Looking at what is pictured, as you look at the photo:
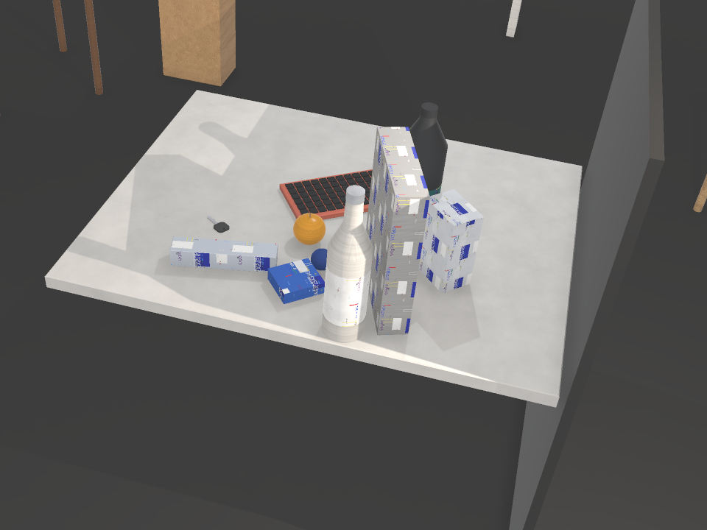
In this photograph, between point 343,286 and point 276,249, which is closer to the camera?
point 343,286

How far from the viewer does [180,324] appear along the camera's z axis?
2465mm

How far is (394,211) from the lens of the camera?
4.677ft

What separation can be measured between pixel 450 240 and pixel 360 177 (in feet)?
1.279

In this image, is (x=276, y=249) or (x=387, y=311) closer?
(x=387, y=311)

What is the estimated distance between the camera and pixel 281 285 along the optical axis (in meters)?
1.644

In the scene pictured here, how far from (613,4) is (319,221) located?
3.163 metres

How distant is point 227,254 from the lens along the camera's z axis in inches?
66.28

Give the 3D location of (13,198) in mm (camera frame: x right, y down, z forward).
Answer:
(-1073, -210, 2841)

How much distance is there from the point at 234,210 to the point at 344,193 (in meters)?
0.233

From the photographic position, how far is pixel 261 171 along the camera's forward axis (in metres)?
1.965

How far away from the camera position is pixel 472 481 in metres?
2.136

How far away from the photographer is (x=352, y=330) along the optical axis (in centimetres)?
156.6

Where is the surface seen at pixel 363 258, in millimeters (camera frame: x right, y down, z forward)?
(16, -11, 1467)

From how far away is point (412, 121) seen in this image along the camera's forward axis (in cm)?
338.8

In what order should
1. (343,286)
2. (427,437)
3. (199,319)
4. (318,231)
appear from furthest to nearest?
(427,437) > (318,231) > (199,319) > (343,286)

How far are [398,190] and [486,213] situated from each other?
1.745 feet

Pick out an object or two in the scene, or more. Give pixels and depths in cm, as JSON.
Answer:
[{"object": "box", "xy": [450, 241], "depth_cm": 162.2}, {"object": "key", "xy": [219, 225], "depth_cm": 180.4}]
